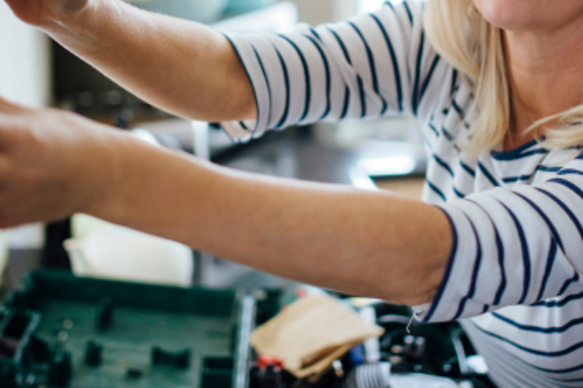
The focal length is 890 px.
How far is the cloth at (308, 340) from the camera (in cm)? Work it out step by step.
Opposite edges: (249, 342), (382, 330)
Real size ≈ 21.0 cm
Size in the image = √((382 - 249)² + (342 - 330)²) = 134 px
Distance = focal length × real size / size in the image = 890 × 21.0 / 134 = 139.5 cm
